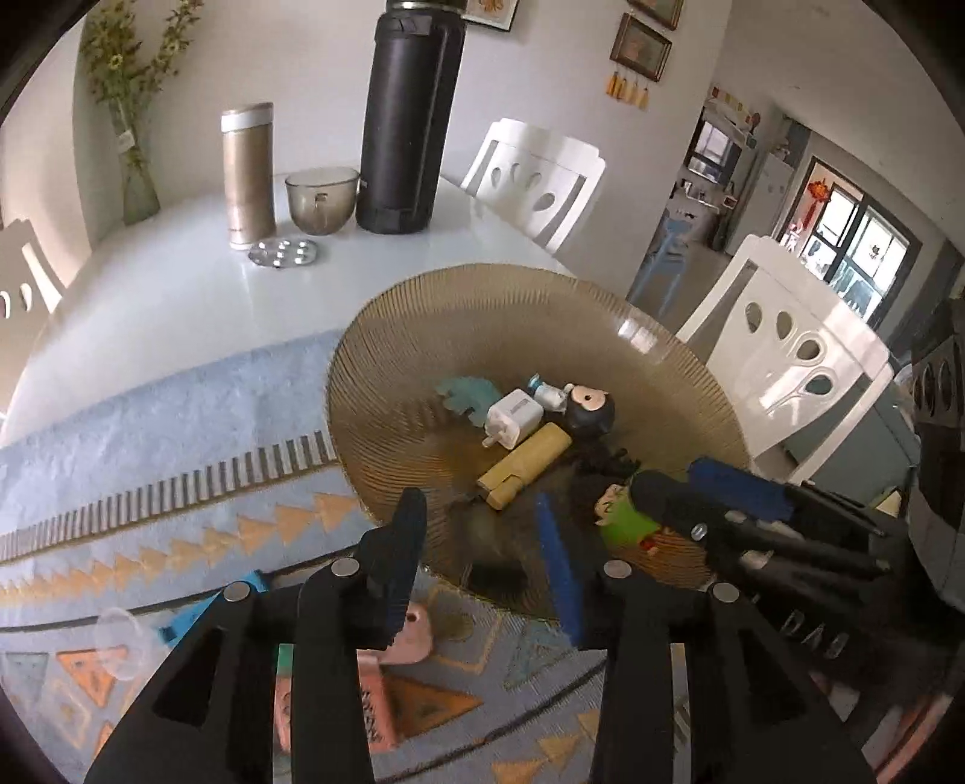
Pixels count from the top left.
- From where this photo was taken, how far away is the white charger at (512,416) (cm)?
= 24.2
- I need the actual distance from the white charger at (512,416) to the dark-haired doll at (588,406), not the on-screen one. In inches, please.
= 2.1
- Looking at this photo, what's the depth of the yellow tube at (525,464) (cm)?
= 23.5
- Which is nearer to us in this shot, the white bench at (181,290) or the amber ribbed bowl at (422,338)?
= amber ribbed bowl
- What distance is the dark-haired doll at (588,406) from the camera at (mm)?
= 249
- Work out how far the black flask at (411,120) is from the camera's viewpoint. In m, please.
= 0.338
